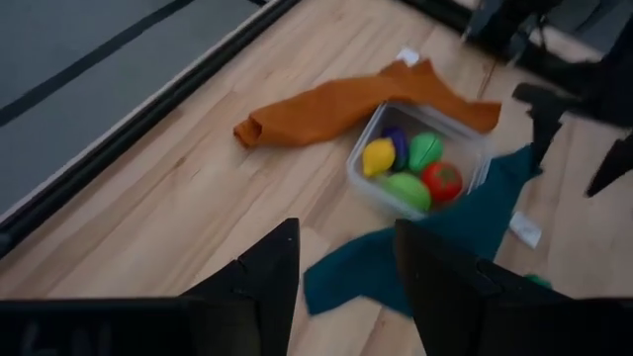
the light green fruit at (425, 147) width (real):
5 centimeters
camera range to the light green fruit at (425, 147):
46 centimeters
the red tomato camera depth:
44 centimeters
